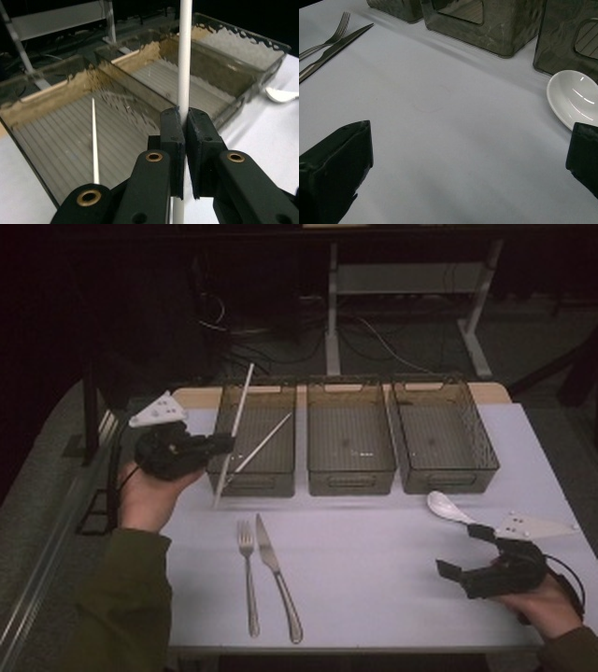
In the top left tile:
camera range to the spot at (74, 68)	37 cm
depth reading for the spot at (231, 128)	35 cm
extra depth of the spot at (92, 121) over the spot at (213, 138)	28 cm
